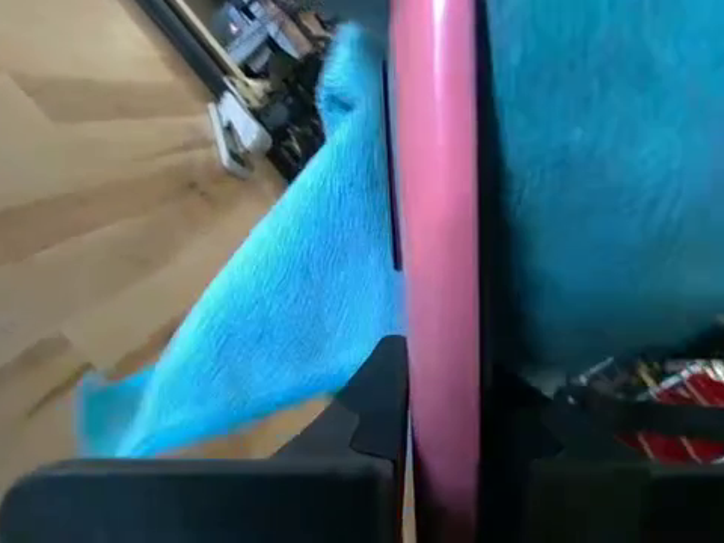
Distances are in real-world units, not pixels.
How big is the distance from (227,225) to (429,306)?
46.1 cm

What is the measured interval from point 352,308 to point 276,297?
0.058ft

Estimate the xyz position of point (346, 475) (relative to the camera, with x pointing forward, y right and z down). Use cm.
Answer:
(3.5, -0.1, 1.5)

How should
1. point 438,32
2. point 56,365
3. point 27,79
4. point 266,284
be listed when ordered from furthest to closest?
point 27,79 > point 56,365 > point 266,284 > point 438,32

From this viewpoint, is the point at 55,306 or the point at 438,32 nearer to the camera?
the point at 438,32

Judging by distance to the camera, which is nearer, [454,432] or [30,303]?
[454,432]

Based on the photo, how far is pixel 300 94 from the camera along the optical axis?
2.002 ft

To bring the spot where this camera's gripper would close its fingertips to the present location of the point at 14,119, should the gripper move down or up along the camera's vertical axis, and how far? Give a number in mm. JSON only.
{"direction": "up", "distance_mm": 126}

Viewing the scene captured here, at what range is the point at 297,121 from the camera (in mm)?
633

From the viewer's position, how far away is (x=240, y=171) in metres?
0.595

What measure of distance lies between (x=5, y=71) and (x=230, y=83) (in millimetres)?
319

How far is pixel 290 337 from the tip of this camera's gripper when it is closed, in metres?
0.030

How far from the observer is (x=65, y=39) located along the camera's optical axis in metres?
0.467

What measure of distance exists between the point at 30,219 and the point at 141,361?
111 millimetres

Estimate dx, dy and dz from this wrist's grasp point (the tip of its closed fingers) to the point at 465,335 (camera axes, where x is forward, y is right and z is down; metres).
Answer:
(-0.038, 0.002, -0.011)

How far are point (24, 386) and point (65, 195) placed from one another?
0.155 metres

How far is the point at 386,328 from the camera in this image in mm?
117

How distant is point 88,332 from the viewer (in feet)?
0.949

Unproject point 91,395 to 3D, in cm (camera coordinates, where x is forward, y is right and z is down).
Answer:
(26.6, -14.7, 6.7)

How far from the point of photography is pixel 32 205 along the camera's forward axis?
314 mm

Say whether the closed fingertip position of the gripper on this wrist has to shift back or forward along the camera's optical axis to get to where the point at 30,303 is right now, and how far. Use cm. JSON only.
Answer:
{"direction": "forward", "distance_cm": 16.2}

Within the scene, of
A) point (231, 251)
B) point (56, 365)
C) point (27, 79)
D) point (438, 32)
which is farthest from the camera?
point (231, 251)

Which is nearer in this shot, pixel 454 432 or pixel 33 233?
pixel 454 432

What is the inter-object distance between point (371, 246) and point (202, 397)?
2.06 inches

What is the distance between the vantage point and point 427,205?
7.0 cm

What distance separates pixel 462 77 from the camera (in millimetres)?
67

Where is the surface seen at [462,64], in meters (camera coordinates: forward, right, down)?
(0.067, 0.014, -0.029)
